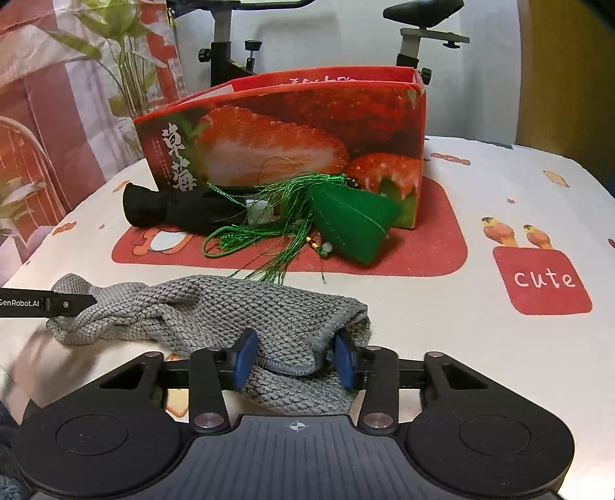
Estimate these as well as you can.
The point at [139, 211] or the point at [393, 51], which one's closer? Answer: point at [139, 211]
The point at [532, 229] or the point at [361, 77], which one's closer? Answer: point at [532, 229]
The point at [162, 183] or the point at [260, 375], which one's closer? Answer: point at [260, 375]
